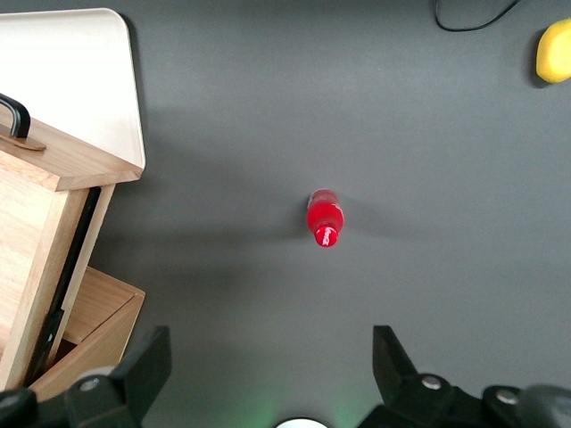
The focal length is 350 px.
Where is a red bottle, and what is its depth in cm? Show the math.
Pixel: (324, 209)
Endpoints: (306, 218), (343, 218)
Size in the image = 343 - 306 = 37 px
True size ≈ 5.0 cm
Distance = focal length × true size / size in the image = 350 × 5.0 / 37 = 47.3 cm
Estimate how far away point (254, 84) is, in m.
0.552
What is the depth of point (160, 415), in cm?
72.1
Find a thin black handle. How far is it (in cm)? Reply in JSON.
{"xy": [20, 124], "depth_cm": 32.6}
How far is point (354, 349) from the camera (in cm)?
65.5
